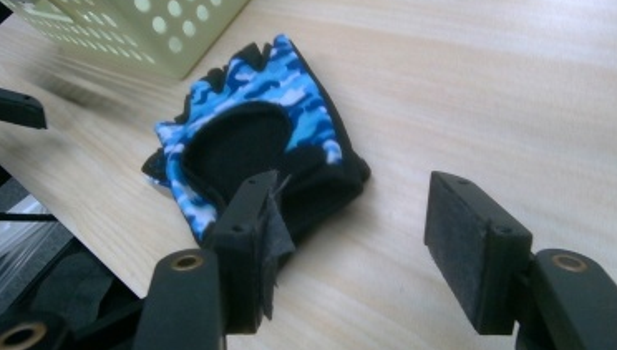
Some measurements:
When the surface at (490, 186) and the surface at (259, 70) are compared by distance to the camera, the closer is the surface at (490, 186).
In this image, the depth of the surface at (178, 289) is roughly 61 mm.
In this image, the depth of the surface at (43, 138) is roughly 278 mm.
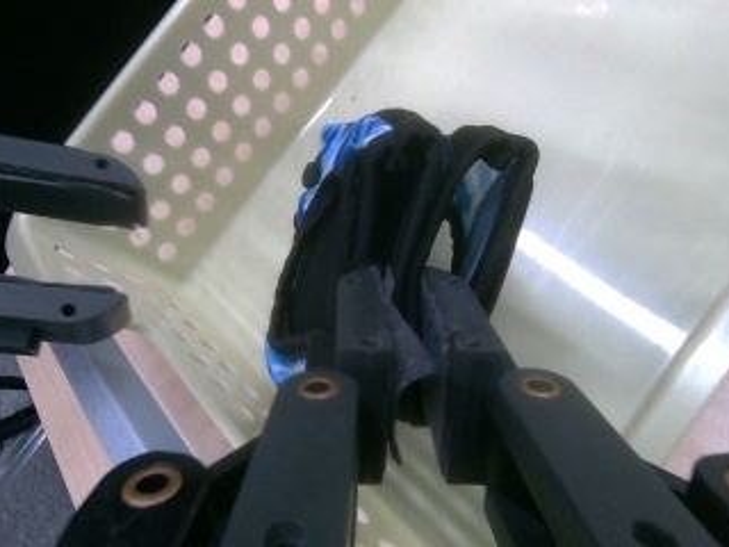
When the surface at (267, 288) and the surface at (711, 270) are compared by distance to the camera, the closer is the surface at (711, 270).
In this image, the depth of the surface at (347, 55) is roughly 251 mm.
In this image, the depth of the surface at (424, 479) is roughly 165 mm.
